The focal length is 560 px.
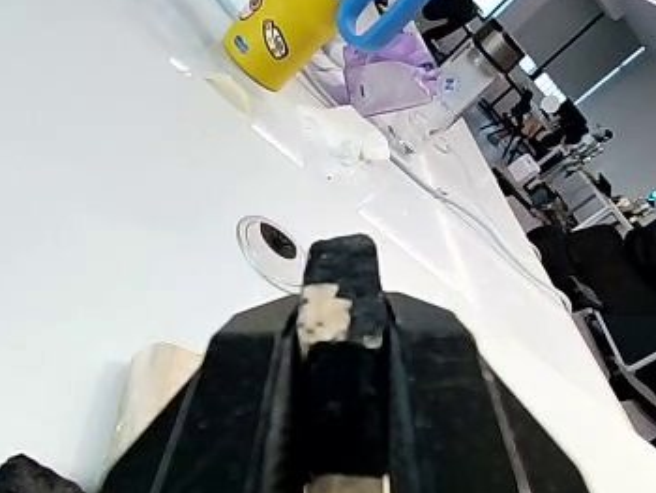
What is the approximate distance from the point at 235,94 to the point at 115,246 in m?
0.243

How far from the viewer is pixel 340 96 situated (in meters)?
0.681

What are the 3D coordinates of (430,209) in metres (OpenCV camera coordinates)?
(0.123, -0.044, 0.677)

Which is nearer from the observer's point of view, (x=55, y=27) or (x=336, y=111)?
(x=55, y=27)

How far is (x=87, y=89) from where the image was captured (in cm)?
30.9

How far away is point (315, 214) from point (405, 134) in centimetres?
35.0

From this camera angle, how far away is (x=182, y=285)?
0.851 feet

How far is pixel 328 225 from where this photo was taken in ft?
1.382

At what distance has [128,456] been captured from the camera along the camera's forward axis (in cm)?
6.1

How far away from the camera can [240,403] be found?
0.065m

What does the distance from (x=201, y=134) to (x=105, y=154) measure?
0.316ft

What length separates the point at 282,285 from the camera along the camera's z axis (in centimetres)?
31.8

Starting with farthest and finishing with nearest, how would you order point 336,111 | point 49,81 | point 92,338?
point 336,111 > point 49,81 > point 92,338

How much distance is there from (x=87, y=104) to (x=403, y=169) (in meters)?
0.454

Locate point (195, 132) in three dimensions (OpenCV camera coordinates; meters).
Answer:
(-0.084, -0.073, 0.368)

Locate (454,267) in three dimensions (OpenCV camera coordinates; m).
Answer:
(0.133, 0.022, 0.590)

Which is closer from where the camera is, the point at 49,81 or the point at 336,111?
the point at 49,81

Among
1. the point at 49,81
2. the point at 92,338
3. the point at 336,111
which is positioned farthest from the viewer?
the point at 336,111

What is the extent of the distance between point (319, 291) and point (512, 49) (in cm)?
67.2

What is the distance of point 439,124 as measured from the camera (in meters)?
0.719

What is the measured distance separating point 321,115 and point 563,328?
1.481 ft

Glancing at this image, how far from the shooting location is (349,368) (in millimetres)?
76
